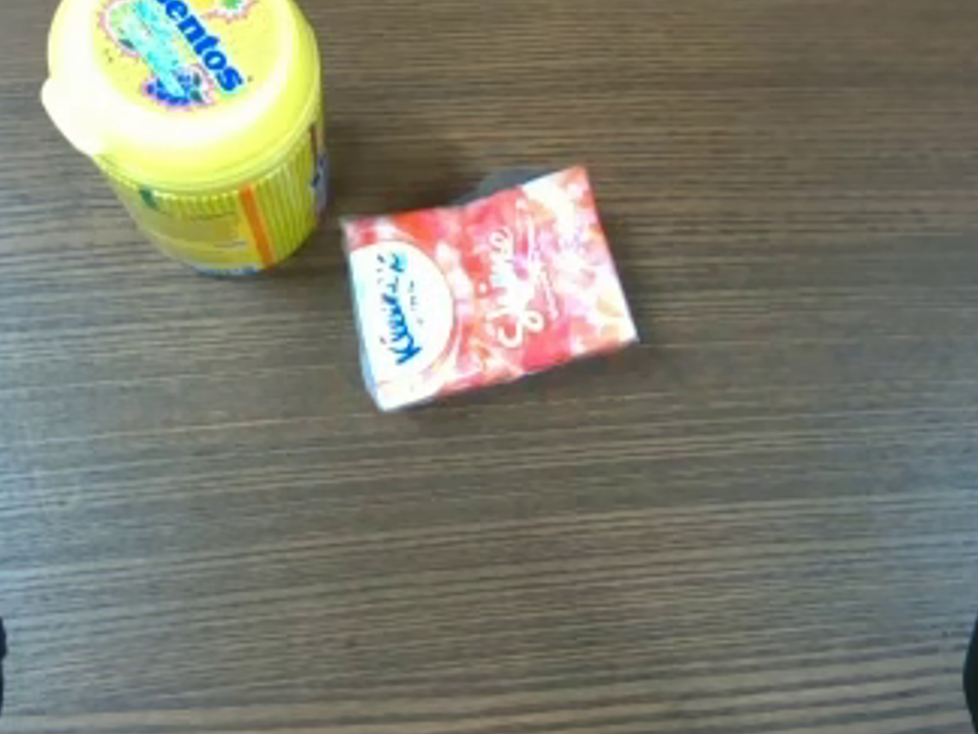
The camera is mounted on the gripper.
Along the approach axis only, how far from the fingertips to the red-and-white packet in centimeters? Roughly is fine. about 16 cm
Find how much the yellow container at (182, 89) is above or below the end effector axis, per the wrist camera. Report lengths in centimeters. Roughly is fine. up: 2 cm
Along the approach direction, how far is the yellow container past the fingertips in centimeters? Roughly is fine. about 13 cm
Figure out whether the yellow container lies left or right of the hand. left
